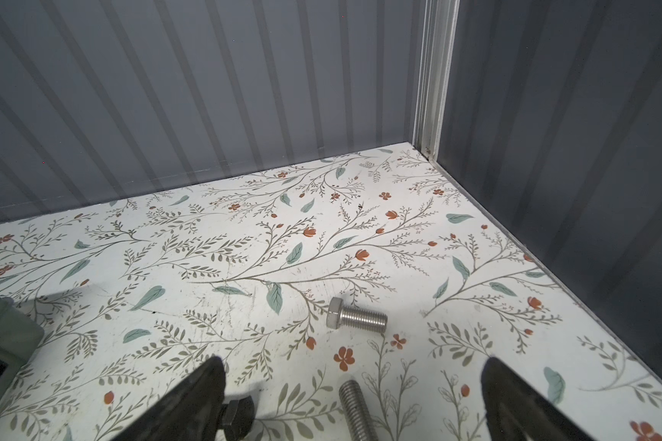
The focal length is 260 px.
Operator: the 3d offset from hand to the black screw at x=238, y=417 in hand frame
Robot: left 0.073 meters, down 0.092 meters, forward 0.035 meters
Operator: What is the depth value of the silver screw at x=357, y=413?
Robot: 0.168 meters
Operator: How big a vertical shift, in the gripper's frame, aims the gripper at the silver screw at x=357, y=413?
Robot: down 0.091 meters
Operator: How far should you strafe to line up with the silver screw at x=357, y=413?
Robot: right 0.004 meters
